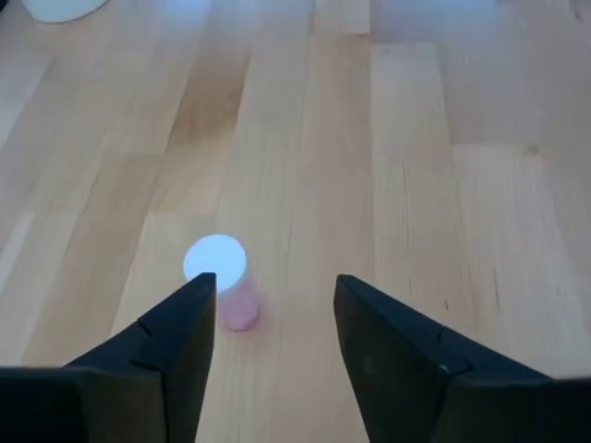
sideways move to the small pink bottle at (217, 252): Left 2.0 centimeters.
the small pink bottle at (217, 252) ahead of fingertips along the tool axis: 5.5 centimeters.
